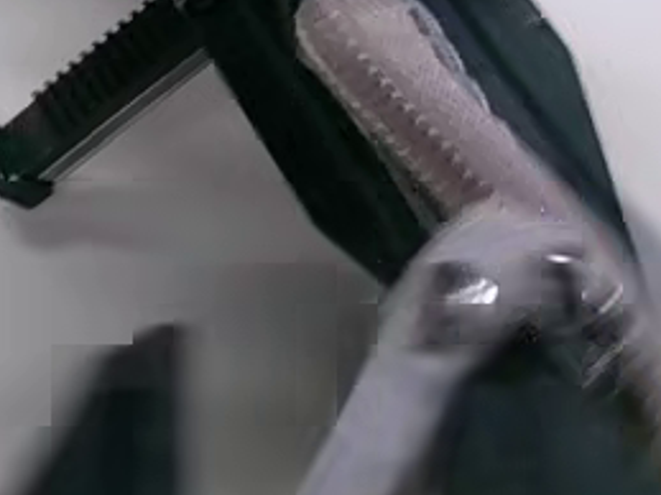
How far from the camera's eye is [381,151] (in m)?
0.104

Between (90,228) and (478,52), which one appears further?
(90,228)

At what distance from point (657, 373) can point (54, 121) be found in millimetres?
96

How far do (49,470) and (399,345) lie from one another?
0.098 ft

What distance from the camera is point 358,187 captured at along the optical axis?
115mm

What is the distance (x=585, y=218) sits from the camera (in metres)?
0.099

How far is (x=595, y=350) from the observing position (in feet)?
0.276

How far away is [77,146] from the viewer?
0.148m

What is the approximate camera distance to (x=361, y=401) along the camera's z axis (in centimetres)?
8.2

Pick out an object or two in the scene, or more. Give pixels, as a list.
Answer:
- zipper cord (330, 480)

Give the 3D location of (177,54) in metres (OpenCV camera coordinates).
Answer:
(-0.022, -0.027, 0.142)

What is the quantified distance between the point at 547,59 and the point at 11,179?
0.084m

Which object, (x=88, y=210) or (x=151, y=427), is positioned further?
(x=88, y=210)

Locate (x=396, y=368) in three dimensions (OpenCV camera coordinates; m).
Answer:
(0.005, 0.010, 0.081)

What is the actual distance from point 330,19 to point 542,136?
0.024 metres

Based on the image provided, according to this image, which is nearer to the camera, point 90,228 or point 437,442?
point 437,442

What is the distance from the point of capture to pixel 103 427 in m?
0.073

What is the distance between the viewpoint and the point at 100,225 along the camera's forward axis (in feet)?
0.525
